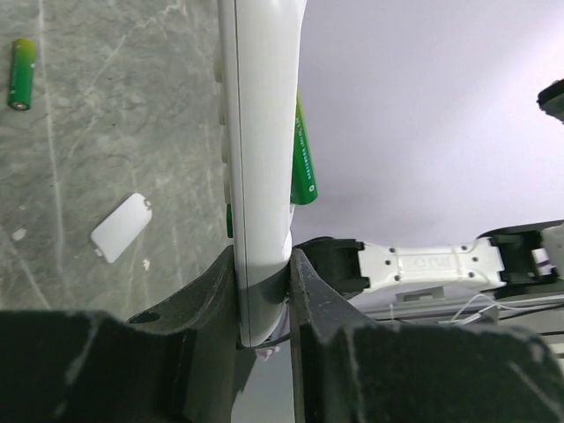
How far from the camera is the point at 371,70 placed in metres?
0.623

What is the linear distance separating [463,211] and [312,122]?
0.345m

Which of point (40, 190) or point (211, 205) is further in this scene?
point (211, 205)

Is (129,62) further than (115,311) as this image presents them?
Yes

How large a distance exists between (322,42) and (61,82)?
19.80 inches

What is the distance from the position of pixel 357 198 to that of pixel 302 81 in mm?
255

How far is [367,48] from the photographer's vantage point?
0.613m

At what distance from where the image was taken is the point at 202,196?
1.320 feet

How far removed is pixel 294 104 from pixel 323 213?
653mm

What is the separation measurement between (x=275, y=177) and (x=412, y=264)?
0.378m

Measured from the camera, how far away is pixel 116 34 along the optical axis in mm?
301

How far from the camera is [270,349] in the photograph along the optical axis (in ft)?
1.649

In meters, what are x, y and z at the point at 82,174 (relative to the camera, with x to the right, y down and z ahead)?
(-0.137, -0.027, 0.236)

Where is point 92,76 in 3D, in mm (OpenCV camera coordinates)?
(-145, -106, 262)

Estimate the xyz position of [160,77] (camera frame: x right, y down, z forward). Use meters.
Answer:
(-0.126, -0.143, 0.360)

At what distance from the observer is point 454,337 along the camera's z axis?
0.104 ft

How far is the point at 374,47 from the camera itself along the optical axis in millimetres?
610

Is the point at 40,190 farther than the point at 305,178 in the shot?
Yes

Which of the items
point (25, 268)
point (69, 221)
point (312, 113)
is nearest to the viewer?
point (25, 268)

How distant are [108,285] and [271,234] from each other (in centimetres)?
18.4

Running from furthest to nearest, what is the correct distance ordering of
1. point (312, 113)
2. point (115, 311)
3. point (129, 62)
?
point (312, 113) > point (129, 62) > point (115, 311)

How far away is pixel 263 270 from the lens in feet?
0.375

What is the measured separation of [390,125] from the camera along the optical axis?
0.648 m
